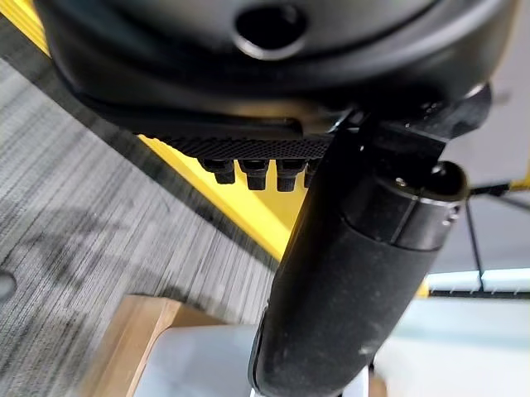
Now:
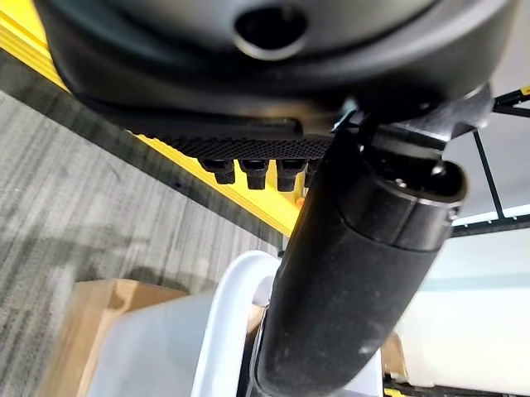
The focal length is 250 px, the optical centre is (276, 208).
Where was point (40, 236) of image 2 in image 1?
[105, 253]
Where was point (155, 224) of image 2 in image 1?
[188, 251]
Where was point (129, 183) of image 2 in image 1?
[175, 215]
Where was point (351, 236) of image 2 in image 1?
on the gripper
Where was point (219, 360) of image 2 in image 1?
hidden
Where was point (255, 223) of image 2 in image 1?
[267, 257]
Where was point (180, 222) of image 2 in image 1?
[207, 251]
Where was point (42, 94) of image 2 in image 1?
[125, 141]
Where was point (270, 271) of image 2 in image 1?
hidden
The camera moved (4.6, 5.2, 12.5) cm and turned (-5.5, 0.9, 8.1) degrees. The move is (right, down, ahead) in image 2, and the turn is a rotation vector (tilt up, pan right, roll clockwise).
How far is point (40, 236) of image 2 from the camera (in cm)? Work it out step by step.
Same point in image 1: (105, 253)
Lens distortion: small
Without the rotation = (105, 253) rotated by (5.5, -0.9, -8.1) degrees = (109, 253)
Disparity in x = 109 − 40 = 69 px
Pixels from centre = 109 − 276 = -167 px
Depth = (focal length × move right − pixels from centre × move ahead) / disparity = (250 × 4.6 − (-167) × 12.5) / 69 = (1150 − (-2087.5)) / 69 = 3237.5 / 69 = 46.9 cm
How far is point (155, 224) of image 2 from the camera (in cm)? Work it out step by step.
Same point in image 1: (188, 251)
Lens distortion: small
Without the rotation = (188, 251) rotated by (5.5, -0.9, -8.1) degrees = (190, 239)
Disparity in x = 190 − 155 = 35 px
Pixels from centre = 190 − 276 = -86 px
Depth = (focal length × move right − pixels from centre × move ahead) / disparity = (250 × 4.6 − (-86) × 12.5) / 35 = (1150 − (-1075)) / 35 = 2225 / 35 = 63.6 cm
